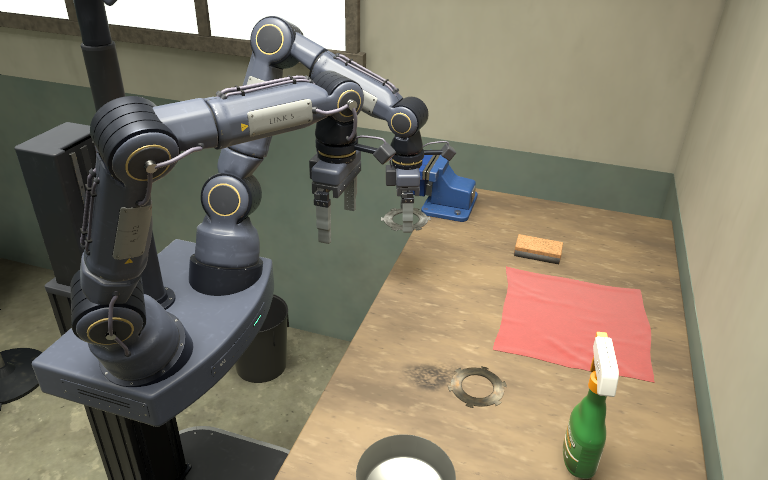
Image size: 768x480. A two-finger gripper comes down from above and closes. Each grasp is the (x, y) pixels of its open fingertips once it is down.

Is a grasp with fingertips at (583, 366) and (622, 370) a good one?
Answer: Yes

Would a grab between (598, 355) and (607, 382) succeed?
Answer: No

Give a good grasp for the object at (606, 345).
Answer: [[584, 365], [620, 369]]

